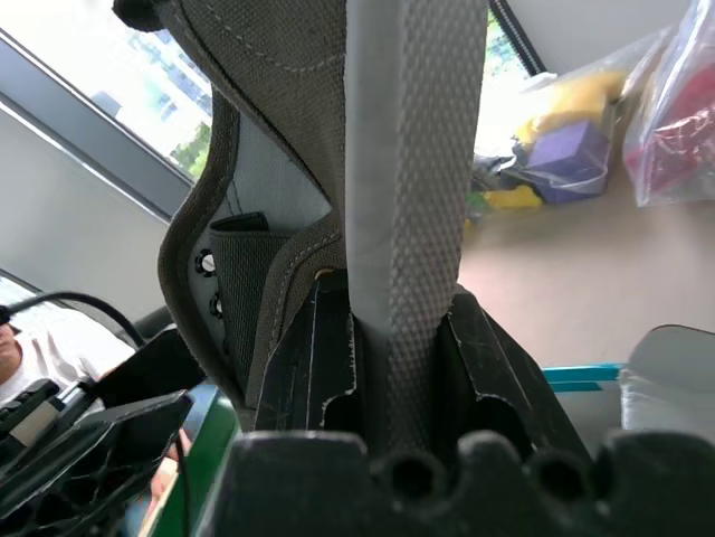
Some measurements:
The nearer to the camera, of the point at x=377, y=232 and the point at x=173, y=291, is the point at x=377, y=232.
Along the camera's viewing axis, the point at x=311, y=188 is 11 centimeters out.
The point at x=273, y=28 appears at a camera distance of 8 centimeters.
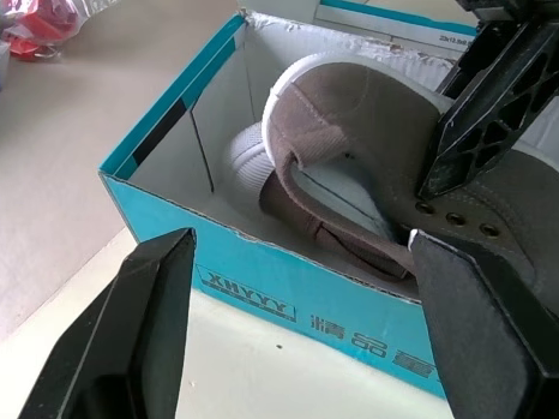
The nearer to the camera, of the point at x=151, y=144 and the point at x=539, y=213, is the point at x=539, y=213.
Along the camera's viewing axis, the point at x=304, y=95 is 16 centimeters out.
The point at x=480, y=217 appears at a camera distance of 18 centimeters.
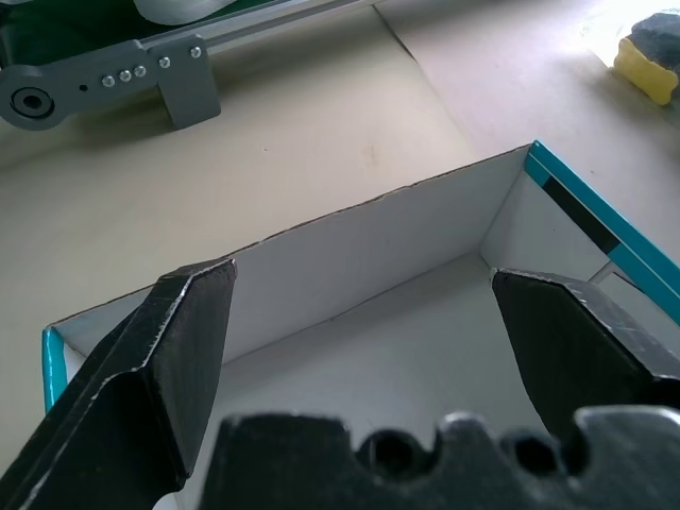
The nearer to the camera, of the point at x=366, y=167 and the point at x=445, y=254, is the point at x=445, y=254.
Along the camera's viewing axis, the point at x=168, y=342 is 6 centimeters out.
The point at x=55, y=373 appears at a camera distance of 13 centimeters.
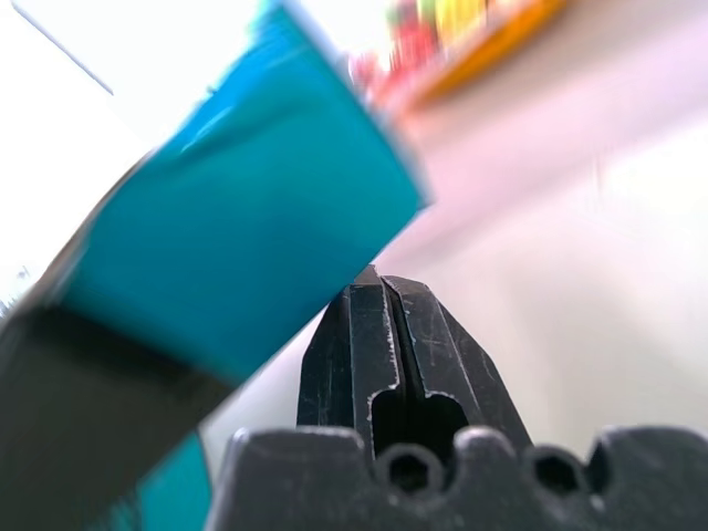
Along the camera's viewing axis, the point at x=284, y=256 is 8 centimeters out.
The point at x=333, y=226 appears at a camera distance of 8 centimeters.
